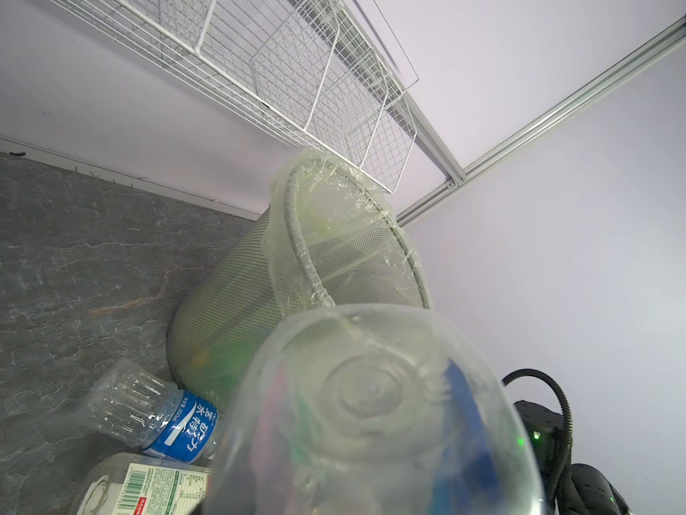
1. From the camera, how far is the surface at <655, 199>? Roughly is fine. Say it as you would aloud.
fifty-nine centimetres
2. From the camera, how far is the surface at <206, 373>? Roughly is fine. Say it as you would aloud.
thirty-seven centimetres
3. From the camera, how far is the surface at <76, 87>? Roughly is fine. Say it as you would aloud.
thirty-eight centimetres
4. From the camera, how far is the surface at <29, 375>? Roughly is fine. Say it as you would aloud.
thirty-one centimetres
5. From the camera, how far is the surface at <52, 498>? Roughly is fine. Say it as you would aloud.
twenty-eight centimetres
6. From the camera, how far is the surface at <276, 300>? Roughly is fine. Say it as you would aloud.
twenty-seven centimetres
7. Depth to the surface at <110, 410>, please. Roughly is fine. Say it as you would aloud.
thirty centimetres
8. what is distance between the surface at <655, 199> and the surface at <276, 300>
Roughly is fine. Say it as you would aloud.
eighty-four centimetres
